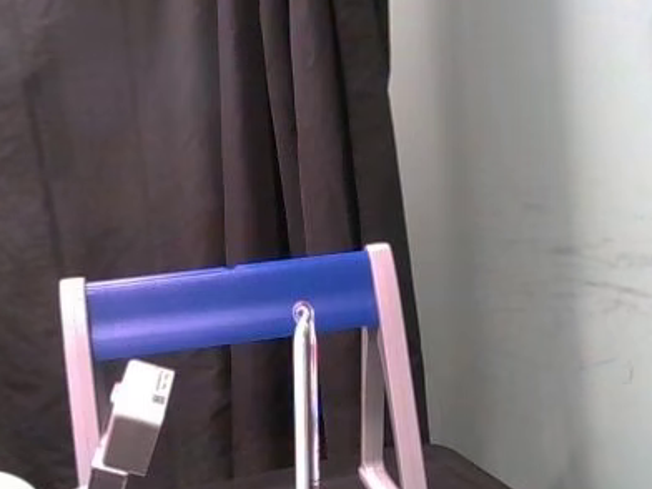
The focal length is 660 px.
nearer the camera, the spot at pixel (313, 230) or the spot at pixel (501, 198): The spot at pixel (313, 230).
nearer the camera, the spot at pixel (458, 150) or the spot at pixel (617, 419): The spot at pixel (617, 419).
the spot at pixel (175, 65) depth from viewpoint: 1.172 meters.
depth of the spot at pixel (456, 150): 1.246 meters.
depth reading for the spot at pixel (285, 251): 1.113 meters.
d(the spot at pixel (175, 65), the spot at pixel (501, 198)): 0.610 meters.
